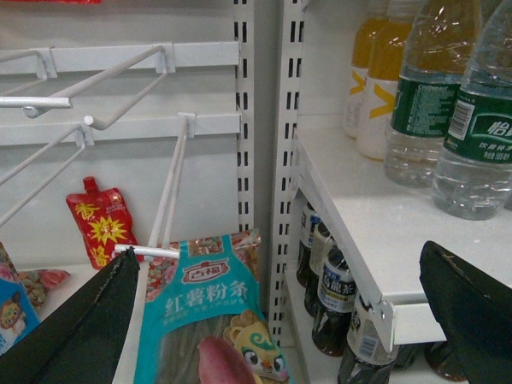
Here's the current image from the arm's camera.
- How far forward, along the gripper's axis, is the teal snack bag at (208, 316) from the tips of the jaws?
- Approximately 23.5 centimeters.
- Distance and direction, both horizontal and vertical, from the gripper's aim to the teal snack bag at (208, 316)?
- 6.2 centimeters left; 31.6 centimeters down.
